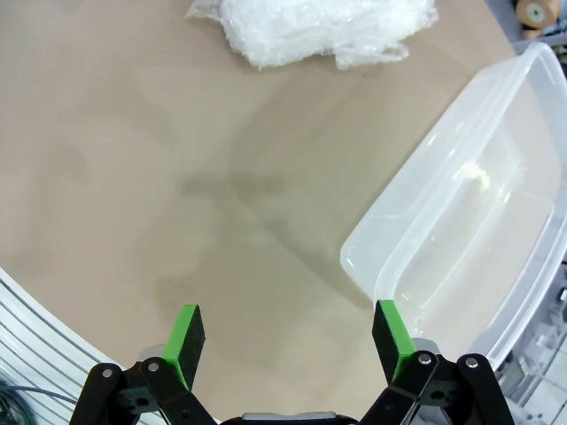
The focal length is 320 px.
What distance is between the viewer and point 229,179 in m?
0.246

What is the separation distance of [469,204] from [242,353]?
0.292 metres

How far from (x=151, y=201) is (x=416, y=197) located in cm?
19.6

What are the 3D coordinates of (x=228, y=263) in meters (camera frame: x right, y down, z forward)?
(-0.045, 0.036, 0.257)

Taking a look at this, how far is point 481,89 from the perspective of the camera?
262 mm

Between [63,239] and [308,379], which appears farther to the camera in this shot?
[308,379]

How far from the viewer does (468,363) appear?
8.7 cm

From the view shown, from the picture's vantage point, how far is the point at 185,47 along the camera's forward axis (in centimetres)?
21.7

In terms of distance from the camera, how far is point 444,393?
8.9 cm

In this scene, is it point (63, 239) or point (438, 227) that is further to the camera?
point (438, 227)

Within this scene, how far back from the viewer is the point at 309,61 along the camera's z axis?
0.249 metres

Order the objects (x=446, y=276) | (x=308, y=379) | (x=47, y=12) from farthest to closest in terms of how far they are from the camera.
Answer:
(x=446, y=276) > (x=308, y=379) > (x=47, y=12)

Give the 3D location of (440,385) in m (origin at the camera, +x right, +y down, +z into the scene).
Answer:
(0.051, 0.054, 0.087)

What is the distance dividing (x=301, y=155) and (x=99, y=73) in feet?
0.577

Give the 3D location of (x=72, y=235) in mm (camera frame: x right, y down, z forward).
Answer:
(-164, 13, 214)

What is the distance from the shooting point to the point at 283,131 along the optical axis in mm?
252

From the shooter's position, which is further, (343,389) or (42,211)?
(343,389)

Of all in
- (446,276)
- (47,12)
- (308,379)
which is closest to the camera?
(47,12)

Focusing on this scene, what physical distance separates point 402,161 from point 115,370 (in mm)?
285

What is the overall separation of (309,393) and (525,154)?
1.365 ft

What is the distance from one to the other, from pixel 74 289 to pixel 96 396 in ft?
0.609

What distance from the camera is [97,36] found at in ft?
0.631

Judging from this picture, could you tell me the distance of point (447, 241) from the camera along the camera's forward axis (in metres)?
0.325
